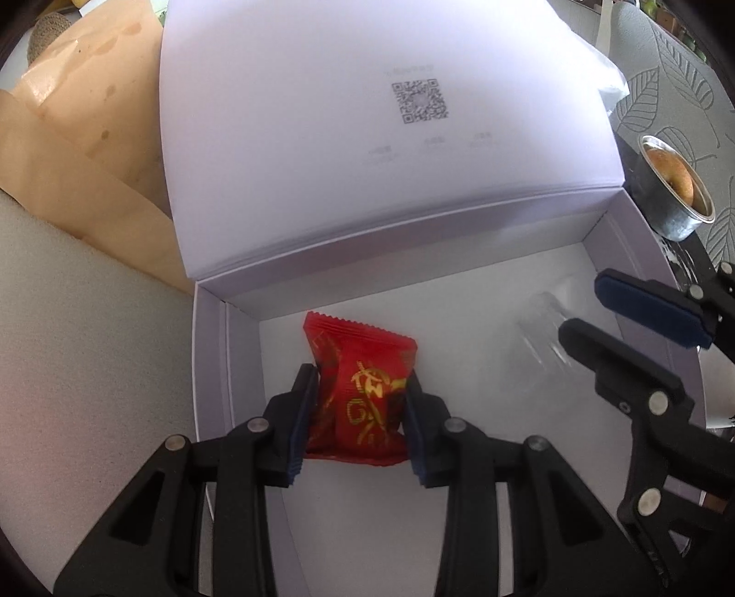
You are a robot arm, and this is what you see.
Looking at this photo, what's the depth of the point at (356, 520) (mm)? 107 millimetres
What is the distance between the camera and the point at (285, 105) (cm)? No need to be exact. 9 centimetres
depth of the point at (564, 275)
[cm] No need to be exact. 14 centimetres
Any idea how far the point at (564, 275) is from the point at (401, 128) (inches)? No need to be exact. 5 inches
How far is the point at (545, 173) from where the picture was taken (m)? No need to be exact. 0.09 metres
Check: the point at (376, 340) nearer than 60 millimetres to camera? no
